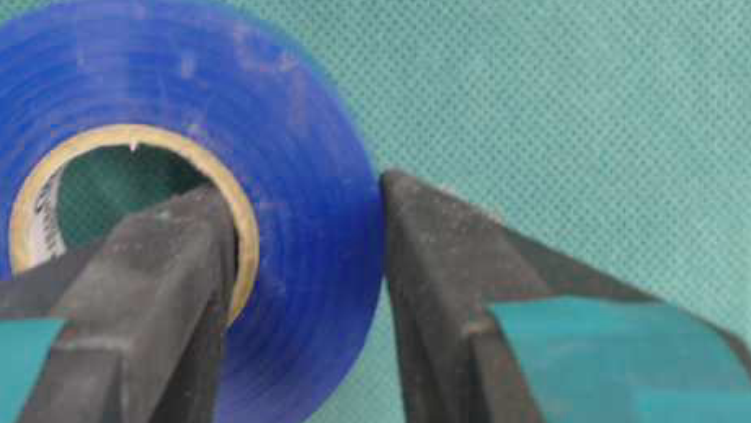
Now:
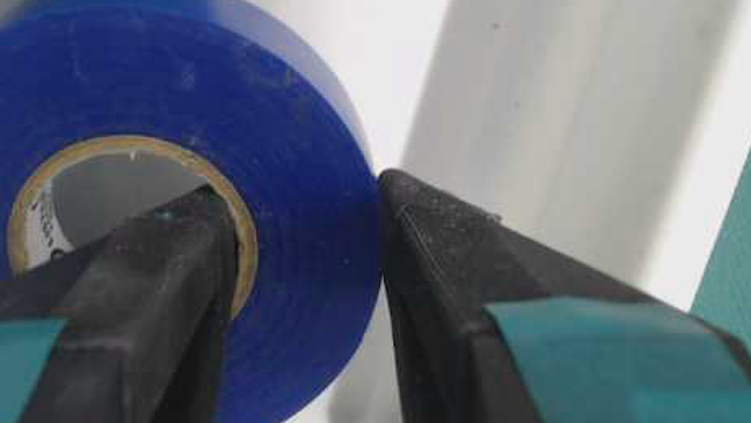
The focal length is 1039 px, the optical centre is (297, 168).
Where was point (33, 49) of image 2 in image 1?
moved
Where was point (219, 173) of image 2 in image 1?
moved
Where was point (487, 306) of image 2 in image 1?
on the gripper
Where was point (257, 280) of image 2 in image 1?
moved
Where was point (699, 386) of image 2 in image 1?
on the gripper
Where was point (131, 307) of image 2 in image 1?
on the gripper
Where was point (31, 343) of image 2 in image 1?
on the gripper
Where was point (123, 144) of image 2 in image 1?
moved
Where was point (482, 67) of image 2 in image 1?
out of view
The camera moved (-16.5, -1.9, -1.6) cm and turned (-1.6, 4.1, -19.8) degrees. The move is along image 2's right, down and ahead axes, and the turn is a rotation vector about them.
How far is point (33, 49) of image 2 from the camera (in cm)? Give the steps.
Match in image 1: it moved, so can't triangulate
Depth ≈ 13.2 cm
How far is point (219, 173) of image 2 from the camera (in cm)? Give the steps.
Match in image 1: it moved, so can't triangulate
Depth ≈ 14.0 cm
